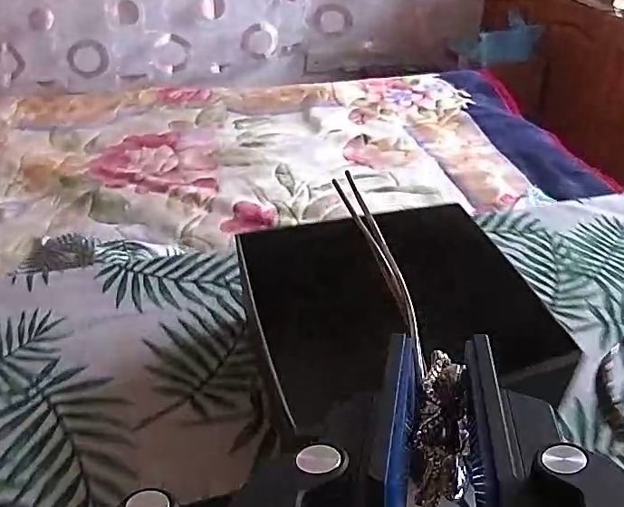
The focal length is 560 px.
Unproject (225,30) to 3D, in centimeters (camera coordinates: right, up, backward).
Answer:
(-35.3, 81.3, -194.9)

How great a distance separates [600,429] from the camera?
0.805 feet

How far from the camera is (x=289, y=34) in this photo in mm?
2018

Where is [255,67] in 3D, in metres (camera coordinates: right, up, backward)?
(-0.236, 0.705, -2.065)

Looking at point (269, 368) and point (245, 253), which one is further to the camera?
point (245, 253)

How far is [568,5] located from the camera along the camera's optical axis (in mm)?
1630

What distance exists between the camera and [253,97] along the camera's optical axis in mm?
1343

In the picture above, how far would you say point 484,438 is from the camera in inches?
3.28

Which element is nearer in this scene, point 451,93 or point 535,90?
point 451,93

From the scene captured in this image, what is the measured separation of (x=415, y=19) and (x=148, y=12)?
1.04 m

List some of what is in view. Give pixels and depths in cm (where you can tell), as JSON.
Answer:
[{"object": "black open box", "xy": [388, 313]}, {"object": "floral quilt", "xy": [225, 159], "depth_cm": 110.6}, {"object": "dark ornament", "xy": [437, 413], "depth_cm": 12.2}]

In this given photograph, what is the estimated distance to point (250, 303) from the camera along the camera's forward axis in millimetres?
255

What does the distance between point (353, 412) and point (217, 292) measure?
0.836 feet

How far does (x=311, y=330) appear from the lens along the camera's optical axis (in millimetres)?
238

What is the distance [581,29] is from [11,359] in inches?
73.37

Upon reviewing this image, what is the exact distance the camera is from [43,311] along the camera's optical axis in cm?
32.2

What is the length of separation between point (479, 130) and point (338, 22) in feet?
3.39
